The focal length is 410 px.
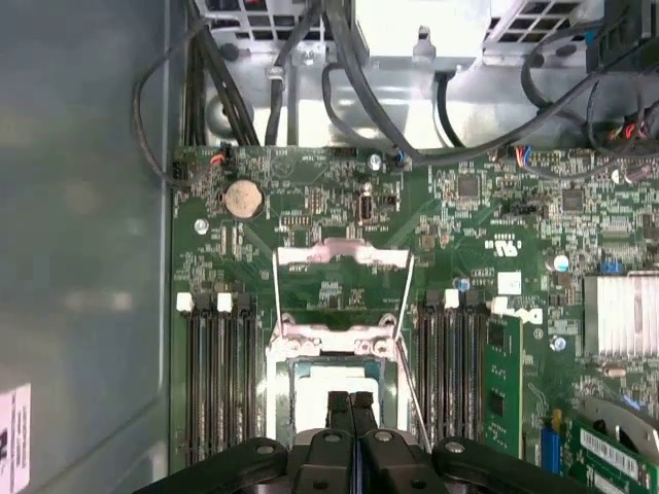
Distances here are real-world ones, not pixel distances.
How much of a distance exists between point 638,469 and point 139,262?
227 millimetres

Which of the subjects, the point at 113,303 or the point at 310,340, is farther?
the point at 310,340

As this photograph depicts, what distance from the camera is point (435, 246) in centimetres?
22.3

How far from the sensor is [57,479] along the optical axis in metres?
0.132

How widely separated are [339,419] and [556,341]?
0.150 metres

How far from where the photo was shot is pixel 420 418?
0.217m

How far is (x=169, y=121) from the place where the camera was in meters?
0.221

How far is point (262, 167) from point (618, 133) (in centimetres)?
19.6

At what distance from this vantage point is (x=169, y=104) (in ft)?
0.726

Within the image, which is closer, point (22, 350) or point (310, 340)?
point (22, 350)

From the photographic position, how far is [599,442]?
180 millimetres

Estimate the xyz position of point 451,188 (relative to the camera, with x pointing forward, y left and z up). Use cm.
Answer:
(22.4, -6.8, 3.4)

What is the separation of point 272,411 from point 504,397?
0.118 metres

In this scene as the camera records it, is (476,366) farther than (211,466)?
Yes

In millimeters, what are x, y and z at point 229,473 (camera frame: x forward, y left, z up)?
(93, 23, -51)

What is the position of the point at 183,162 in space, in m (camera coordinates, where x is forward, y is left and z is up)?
(0.222, 0.078, 0.049)

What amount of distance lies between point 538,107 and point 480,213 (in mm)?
64

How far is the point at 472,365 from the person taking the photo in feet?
0.713

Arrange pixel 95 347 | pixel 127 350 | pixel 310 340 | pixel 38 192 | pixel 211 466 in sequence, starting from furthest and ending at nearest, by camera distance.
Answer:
pixel 310 340 → pixel 127 350 → pixel 95 347 → pixel 38 192 → pixel 211 466

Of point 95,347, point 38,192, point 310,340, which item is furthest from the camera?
point 310,340

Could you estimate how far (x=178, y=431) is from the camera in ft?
0.715

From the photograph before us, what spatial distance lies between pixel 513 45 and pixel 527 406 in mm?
204

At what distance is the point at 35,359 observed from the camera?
0.397 ft
